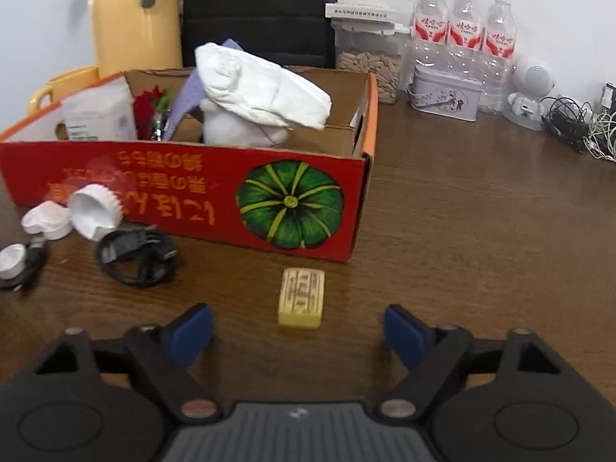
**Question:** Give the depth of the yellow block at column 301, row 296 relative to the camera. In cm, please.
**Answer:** 16.8 centimeters

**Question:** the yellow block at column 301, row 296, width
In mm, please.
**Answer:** 23 millimeters

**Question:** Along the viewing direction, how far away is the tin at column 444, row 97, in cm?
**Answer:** 44.4 centimeters

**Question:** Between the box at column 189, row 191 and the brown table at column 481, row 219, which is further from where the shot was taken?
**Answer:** The brown table

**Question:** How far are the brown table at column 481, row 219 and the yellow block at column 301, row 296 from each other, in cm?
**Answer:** 17.3 centimeters

